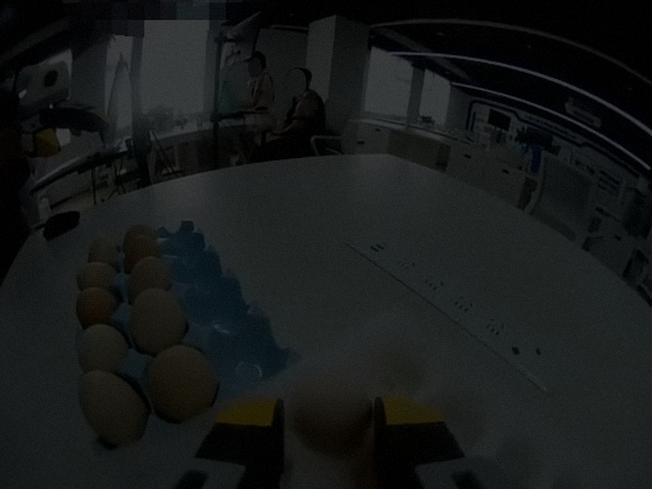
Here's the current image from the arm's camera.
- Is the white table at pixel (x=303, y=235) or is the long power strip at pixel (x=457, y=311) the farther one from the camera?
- The white table
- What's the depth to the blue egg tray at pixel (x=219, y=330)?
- 162mm
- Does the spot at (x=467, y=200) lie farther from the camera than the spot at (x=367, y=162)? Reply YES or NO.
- NO
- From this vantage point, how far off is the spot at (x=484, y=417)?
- 106mm
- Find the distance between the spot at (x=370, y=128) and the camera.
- 2989mm
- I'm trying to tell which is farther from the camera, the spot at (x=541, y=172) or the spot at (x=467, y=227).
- The spot at (x=541, y=172)
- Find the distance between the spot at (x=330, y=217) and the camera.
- 388mm
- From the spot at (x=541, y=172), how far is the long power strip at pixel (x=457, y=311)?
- 1656mm
